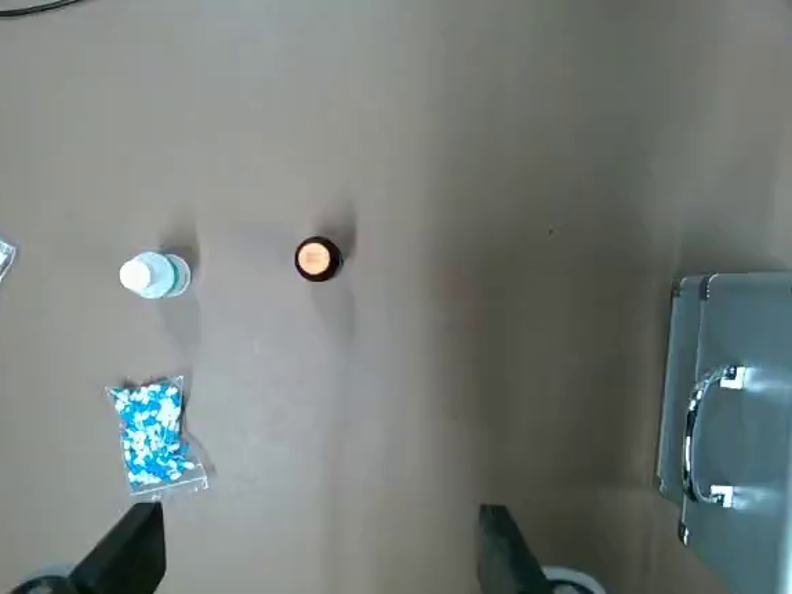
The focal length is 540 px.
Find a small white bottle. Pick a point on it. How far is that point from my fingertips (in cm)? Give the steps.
Where the fingertips would meet: pixel (324, 513), depth: about 15.6 cm
Small white bottle: pixel (152, 275), depth: about 51.4 cm
Ahead = object depth - fingertip depth = 51.4 - 15.6 = 35.8 cm
Right of the fingertips: about -18.4 cm
Down from the fingertips: about -11.2 cm
Straight-line distance = sqrt(ahead^2 + right^2 + down^2) = sqrt(35.8^2 + (-18.4)^2 + (-11.2)^2) = 41.8 cm
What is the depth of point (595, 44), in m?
0.562
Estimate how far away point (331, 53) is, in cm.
56.8
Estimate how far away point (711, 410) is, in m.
0.440
